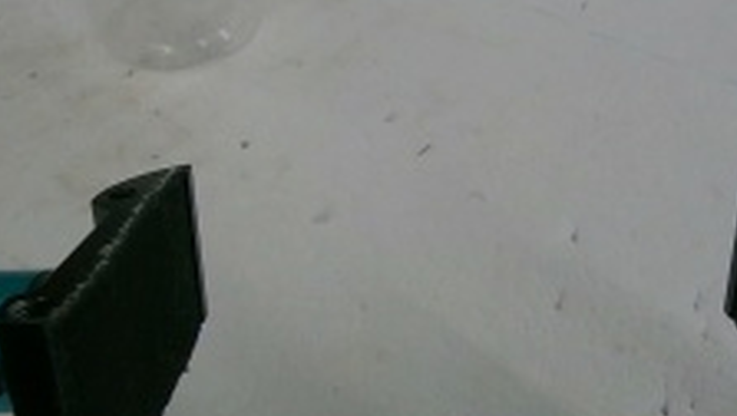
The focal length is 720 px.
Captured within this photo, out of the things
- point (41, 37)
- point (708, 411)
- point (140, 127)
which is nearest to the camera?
point (708, 411)

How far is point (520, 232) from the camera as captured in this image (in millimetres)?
160

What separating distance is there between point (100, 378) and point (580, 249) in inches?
4.42

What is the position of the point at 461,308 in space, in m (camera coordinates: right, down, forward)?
(0.019, 0.020, 0.146)

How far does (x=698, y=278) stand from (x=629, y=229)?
18 mm

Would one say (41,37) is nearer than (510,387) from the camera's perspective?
No

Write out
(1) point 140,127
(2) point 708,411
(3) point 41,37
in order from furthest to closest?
(3) point 41,37
(1) point 140,127
(2) point 708,411

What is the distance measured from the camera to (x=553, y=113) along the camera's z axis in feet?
0.61

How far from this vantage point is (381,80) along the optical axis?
0.20 m

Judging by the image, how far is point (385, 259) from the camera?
0.15 metres

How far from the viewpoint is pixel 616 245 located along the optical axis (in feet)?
0.52

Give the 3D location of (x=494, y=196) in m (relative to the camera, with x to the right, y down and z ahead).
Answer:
(0.029, -0.003, 0.167)

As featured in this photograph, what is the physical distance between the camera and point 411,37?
8.32 inches

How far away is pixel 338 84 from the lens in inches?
7.72

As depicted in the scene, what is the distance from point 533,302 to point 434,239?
2.6 centimetres

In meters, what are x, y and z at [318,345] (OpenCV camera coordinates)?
(-0.009, 0.026, 0.140)

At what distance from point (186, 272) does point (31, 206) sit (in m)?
0.09

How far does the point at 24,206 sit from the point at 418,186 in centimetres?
9.0

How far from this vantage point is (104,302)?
2.87 inches

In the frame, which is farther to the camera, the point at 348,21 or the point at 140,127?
the point at 348,21

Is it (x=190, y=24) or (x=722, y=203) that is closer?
(x=722, y=203)

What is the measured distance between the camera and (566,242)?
158 mm
